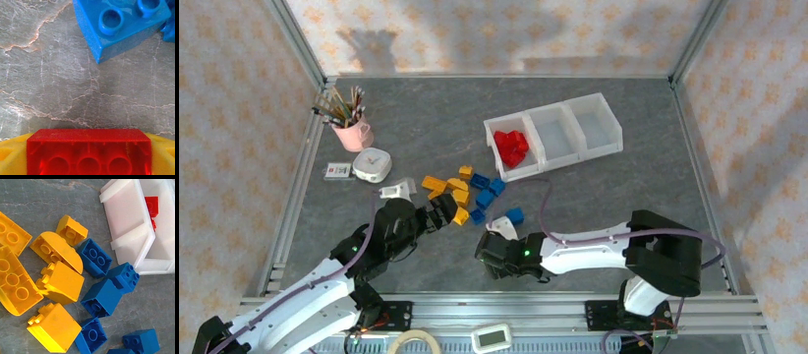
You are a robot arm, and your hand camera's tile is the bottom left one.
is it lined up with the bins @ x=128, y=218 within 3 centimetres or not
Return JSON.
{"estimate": false}

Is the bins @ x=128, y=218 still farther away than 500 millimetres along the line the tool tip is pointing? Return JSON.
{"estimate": false}

